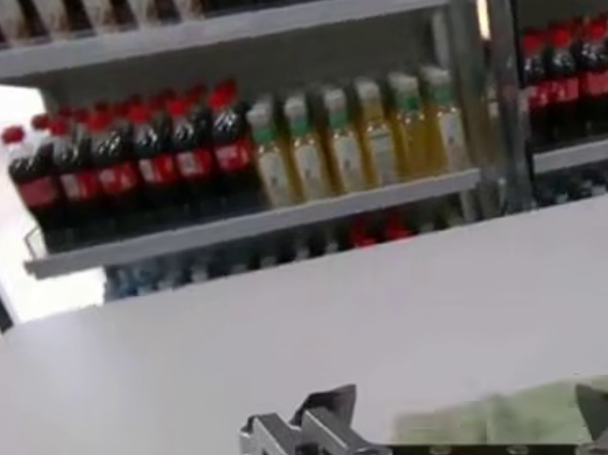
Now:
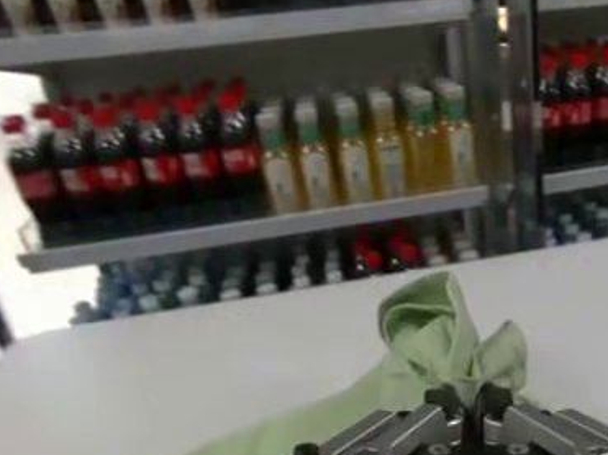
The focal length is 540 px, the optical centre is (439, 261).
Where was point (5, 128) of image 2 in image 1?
[5, 138]
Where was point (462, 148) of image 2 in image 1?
[452, 132]
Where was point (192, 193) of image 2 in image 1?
[189, 192]
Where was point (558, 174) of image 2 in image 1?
[548, 152]
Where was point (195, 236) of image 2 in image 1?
[194, 234]
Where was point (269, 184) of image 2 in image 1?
[264, 178]
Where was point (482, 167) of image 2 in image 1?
[473, 151]
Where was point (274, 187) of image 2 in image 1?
[269, 181]
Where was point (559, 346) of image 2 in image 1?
[532, 294]
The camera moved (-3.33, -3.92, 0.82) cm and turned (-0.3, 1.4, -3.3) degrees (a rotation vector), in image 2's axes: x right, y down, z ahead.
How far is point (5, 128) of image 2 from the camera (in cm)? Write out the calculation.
In image 1: (5, 138)
Lens distortion: small
Corrected for the turn = (5, 138) rotated by (0.3, -1.4, 3.3) degrees = (-10, 107)
Disparity in y = 107 - 128 = -21 px
Pixels from centre = 107 - 261 = -154 px
Depth = (focal length * move down - pixels from centre * move ahead) / disparity = (540 * (-3.92) - (-154) * 0.82) / (-21) = (-2116.8 - (-126.28)) / (-21) = -1990.52 / (-21) = 94.8 cm
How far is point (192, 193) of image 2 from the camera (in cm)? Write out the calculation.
In image 1: (189, 192)
Lens distortion: small
Corrected for the turn = (189, 192) rotated by (0.3, -1.4, 3.3) degrees = (177, 173)
Disparity in y = 173 - 193 = -20 px
Pixels from centre = 173 - 261 = -88 px
Depth = (focal length * move down - pixels from centre * move ahead) / disparity = (540 * (-3.92) - (-88) * 0.82) / (-20) = (-2116.8 - (-72.16)) / (-20) = -2044.64 / (-20) = 102.2 cm
